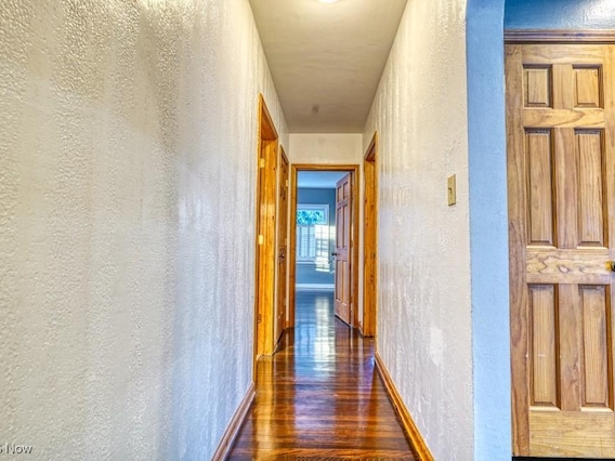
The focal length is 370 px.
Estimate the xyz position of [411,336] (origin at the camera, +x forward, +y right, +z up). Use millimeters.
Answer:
(1964, 567, -571)

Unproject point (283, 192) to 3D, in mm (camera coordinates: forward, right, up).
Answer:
(4049, -266, 424)

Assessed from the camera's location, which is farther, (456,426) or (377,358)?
(377,358)

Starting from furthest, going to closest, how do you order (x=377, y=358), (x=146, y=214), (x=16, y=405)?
1. (x=377, y=358)
2. (x=146, y=214)
3. (x=16, y=405)

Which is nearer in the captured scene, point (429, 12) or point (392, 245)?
point (429, 12)

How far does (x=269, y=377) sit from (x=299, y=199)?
6.68m

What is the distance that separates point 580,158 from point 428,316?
3.28 feet

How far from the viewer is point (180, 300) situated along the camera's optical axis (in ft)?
3.86

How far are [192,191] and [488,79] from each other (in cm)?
109

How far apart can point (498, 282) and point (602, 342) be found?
2.84ft

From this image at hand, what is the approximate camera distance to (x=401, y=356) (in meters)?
2.22

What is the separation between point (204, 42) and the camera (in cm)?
139

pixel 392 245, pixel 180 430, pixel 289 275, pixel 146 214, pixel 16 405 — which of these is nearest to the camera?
pixel 16 405

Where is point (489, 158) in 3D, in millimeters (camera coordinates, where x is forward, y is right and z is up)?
(1213, 615, 242)

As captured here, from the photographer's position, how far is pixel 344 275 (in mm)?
4897

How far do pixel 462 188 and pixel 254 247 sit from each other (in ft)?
5.12

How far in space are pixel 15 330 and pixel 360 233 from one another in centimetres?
403

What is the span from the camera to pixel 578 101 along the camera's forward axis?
166 cm

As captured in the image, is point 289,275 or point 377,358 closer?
point 377,358

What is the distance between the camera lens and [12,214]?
1.75 ft

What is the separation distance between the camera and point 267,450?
5.80ft

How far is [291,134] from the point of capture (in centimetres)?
450

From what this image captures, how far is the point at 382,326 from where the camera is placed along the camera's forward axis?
2940mm
